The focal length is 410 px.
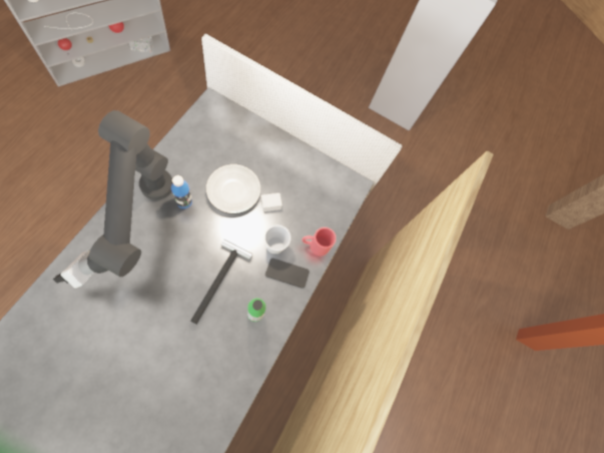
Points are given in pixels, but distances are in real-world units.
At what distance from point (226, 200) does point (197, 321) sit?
426 millimetres

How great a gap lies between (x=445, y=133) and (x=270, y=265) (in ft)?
5.93

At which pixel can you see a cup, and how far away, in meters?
(276, 239), 1.469 meters

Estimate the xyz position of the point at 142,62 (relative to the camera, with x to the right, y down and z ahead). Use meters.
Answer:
(-0.988, -1.018, 2.538)

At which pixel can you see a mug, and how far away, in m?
(323, 240), 1.491 m

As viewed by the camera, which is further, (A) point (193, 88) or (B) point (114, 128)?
(A) point (193, 88)

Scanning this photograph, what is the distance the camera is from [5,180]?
2.18 meters

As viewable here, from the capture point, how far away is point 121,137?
3.504ft

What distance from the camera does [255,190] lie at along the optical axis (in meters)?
1.50

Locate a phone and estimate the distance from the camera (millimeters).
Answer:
(286,273), 1429 millimeters

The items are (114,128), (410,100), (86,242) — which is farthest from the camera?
(410,100)

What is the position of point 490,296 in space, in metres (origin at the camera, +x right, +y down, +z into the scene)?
(1.080, 0.398, 2.334)

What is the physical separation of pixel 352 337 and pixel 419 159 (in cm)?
141.1

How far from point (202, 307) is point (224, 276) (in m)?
0.12

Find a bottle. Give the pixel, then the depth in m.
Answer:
(181, 192), 1.349 m

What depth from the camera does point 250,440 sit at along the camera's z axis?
194.0 centimetres

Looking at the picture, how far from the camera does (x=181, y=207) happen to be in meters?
1.46

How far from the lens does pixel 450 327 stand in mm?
2242

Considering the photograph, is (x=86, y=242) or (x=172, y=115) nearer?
(x=86, y=242)

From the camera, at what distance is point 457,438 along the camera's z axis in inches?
81.05

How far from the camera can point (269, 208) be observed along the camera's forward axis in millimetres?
1488
